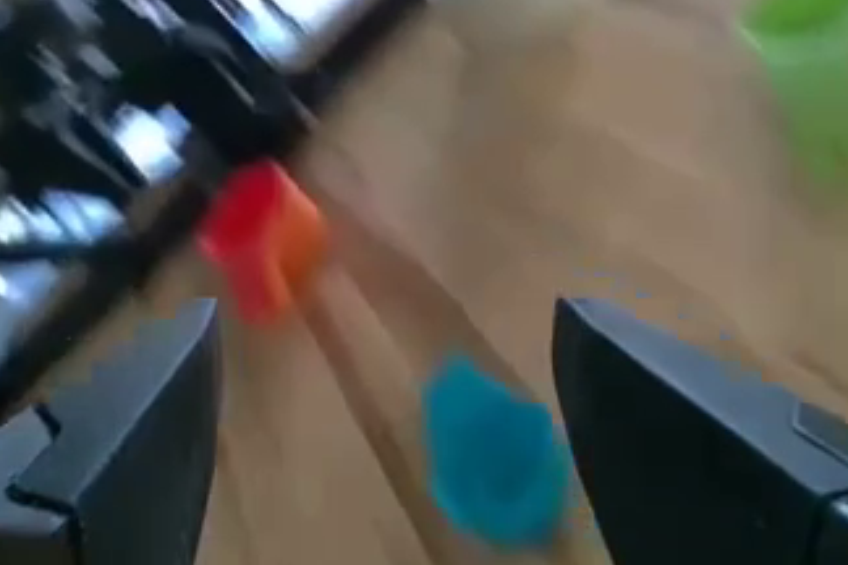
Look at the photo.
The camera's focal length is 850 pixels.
1. Taking the smooth round green cup as the fixed target, in which direction, right or left, must the blue bowl at (501, 479) travel within the frame?
Right
2. Assuming the blue bowl at (501, 479) stays put, should the smooth round green cup be carried down or up in the picture to reach it?
Down
